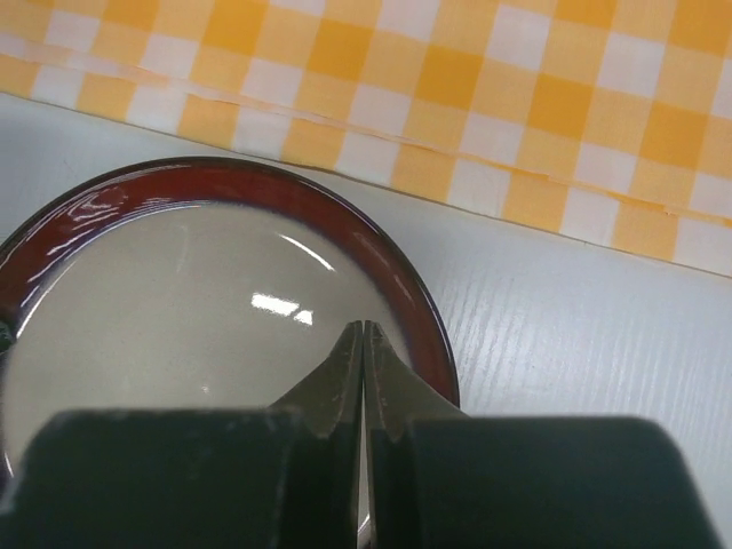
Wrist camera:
the spot at pixel 50,456 z-depth (mm) = 32
the spot at pixel 334,260 to the spot at pixel 606,452 depth separation (mm) = 152
the spot at pixel 318,36 camera range (mm) = 203
the spot at pixel 514,166 distance from lens (mm) = 195
the spot at pixel 150,208–the spot at pixel 50,456 distance (mm) = 176
depth to the spot at pixel 150,208 (mm) = 189
